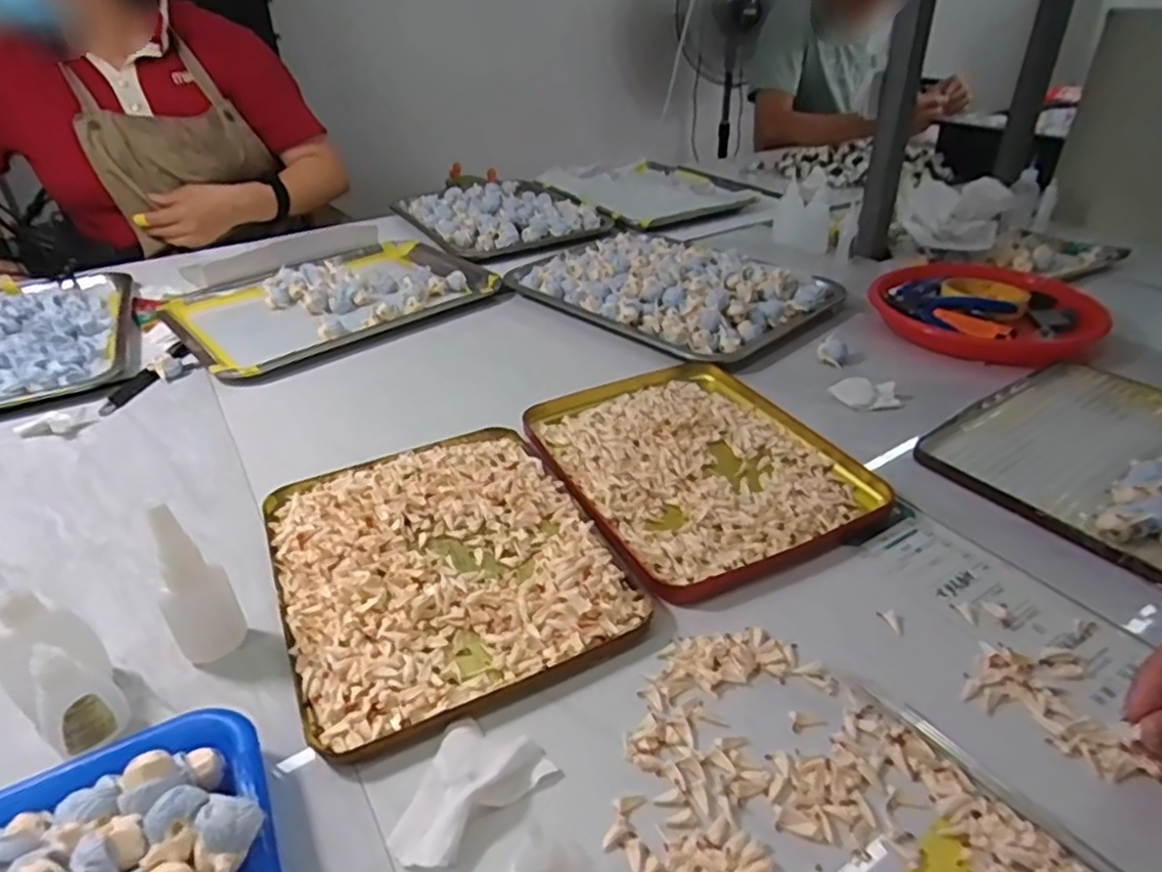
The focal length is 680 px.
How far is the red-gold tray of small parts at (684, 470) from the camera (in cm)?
54.1
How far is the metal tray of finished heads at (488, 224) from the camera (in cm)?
108.2
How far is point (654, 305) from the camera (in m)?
0.793
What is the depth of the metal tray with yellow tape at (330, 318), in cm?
83.5
